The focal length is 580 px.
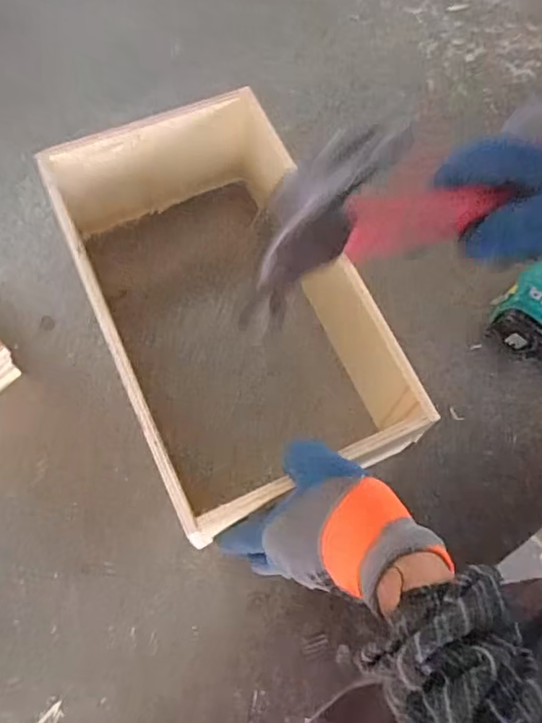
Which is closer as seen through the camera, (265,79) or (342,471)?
(342,471)

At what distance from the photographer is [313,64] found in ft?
2.31

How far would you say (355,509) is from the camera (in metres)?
0.37

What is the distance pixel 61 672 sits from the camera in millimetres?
457

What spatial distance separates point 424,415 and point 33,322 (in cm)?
38.4

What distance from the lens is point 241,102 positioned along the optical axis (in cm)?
52.7

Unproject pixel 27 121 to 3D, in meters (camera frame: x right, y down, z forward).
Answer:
(-0.275, -0.272, 0.656)

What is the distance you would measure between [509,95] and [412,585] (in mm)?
626

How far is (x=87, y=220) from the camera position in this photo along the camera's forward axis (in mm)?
582

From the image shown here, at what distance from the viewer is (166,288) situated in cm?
59.9

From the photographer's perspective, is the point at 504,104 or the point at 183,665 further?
the point at 504,104

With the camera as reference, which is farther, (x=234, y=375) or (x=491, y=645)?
(x=234, y=375)

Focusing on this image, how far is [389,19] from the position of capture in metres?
0.75

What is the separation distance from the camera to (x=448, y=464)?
0.54m

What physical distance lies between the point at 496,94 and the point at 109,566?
68.3cm

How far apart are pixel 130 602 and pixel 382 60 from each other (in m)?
0.67

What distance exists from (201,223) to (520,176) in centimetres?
38.6

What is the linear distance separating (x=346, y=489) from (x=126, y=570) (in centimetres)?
23.0

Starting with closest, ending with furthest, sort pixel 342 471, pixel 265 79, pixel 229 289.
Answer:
pixel 342 471 → pixel 229 289 → pixel 265 79

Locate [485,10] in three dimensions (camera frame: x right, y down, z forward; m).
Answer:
(0.287, -0.468, 0.774)

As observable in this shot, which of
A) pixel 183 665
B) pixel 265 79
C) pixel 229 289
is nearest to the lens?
pixel 183 665

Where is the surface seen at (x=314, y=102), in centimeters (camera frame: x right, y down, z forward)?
(5.2, -30.7, 68.7)

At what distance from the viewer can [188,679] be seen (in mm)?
466
